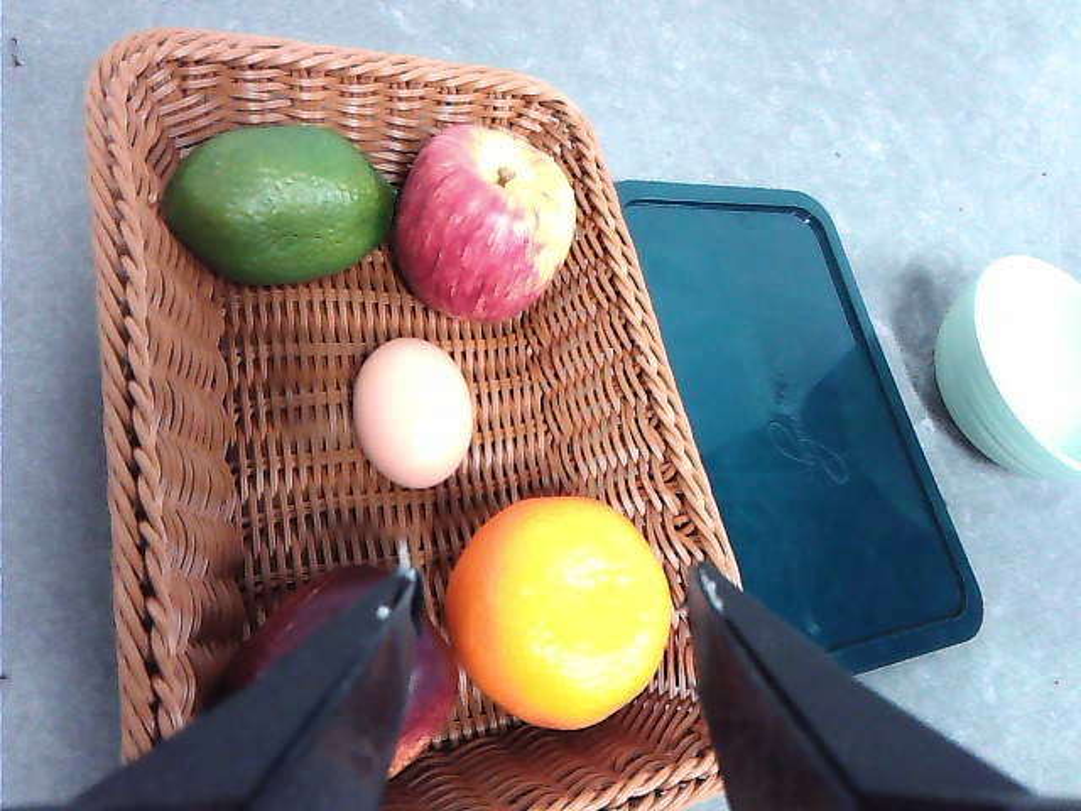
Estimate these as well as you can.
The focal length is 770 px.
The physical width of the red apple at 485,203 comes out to 7 centimeters.
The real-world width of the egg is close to 4 centimeters.
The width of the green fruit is 6 centimeters.
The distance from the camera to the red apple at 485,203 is 29 centimeters.
